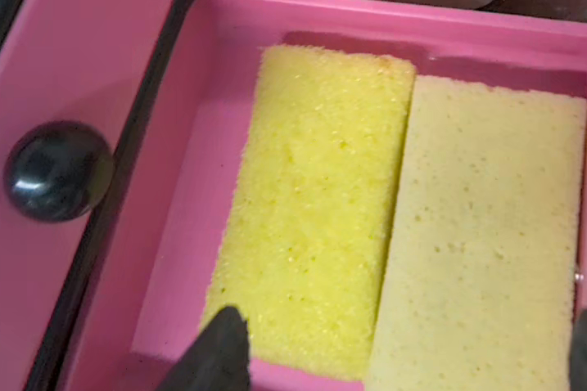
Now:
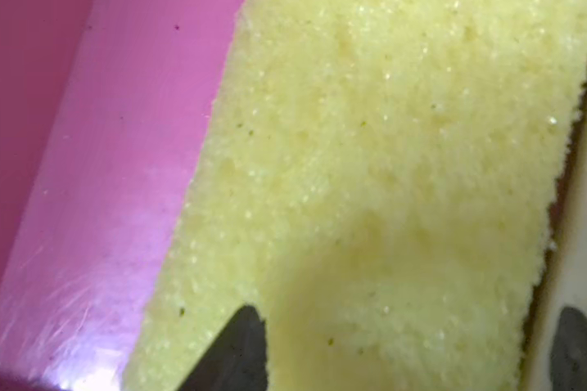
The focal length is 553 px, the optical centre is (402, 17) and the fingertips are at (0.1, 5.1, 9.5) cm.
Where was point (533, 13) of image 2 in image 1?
[367, 130]
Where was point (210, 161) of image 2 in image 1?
[233, 218]
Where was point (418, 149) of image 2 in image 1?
[322, 200]
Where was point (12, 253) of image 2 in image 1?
[147, 291]
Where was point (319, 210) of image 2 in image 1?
[281, 235]
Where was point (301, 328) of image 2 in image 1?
[274, 292]
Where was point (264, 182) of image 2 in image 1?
[256, 225]
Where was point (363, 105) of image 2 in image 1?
[297, 184]
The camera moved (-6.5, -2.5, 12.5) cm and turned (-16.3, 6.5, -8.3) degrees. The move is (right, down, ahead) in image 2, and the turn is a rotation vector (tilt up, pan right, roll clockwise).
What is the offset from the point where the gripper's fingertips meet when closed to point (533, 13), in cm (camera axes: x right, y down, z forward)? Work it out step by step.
Same point in image 1: (367, 130)
Lens distortion: small
With the camera's turn undone = (367, 130) rotated by (16.3, -6.5, 8.3) degrees = (300, -39)
Shift in x = 300 - 533 = -233 px
Pixels from centre = 300 - 402 = -102 px
Depth = (focal length · move right - pixels from centre · move ahead) / shift = (553 · (-6.5) - (-102) · 12.5) / (-233) = (-3594.5 - (-1275)) / (-233) = -2319.5 / (-233) = 10.0 cm
Right of the camera = (x - centre x) · depth / focal length = (533 - 402) · 10.0 / 553 = 2.4 cm
Down from the camera = (y - centre y) · depth / focal length = (13 - 17) · 10.0 / 553 = -0.1 cm
From the fingertips = (right, down, depth) - fingertips = (2.4, -0.1, 10.0) - (0.1, 5.1, 9.5) = (2.3, -5.2, 0.5) cm
Would the fingertips close on that exact spot? no
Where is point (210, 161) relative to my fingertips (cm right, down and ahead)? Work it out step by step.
Same point in image 1: (233, 218)
Lens distortion: small, but non-square pixels can throw off triangulation
Estimated depth ≈ 10.2 cm
Right of the camera ≈ -3.5 cm
Down from the camera ≈ 2.5 cm
From the fingertips = (right, down, depth) - fingertips = (-3.5, 2.5, 10.2) - (0.1, 5.1, 9.5) = (-3.6, -2.6, 0.7) cm
Would the fingertips close on that exact spot? no
